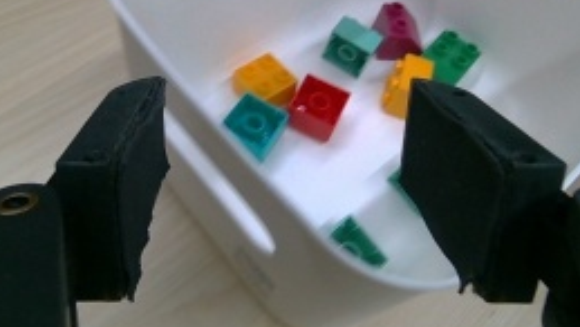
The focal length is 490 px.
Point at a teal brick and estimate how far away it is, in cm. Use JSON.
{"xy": [256, 126], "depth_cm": 30.5}
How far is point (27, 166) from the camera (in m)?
0.30
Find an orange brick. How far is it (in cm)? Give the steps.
Location: (267, 79)
Edge pixels: (236, 69), (296, 85)
Size in pixels = √((296 - 236)² + (85 - 69)²) = 62 px
Physical size ≈ 4.2 cm
Distance from the camera = focal length × physical size / size in pixels = 490 × 4.2 / 62 = 33.2 cm
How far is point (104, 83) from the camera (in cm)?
33.8
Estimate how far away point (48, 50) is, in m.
0.35
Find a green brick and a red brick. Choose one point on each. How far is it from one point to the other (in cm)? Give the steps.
Green brick: at (451, 54), depth ≈ 34.8 cm
Red brick: at (319, 106), depth ≈ 31.9 cm
Gap in the image plane ≈ 10.6 cm
Depth gap = 34.8 - 31.9 = 2.9 cm
Straight-line distance = √(gap in the image plane² + depth gap²) = √(10.6² + 2.9²) = 11.0 cm
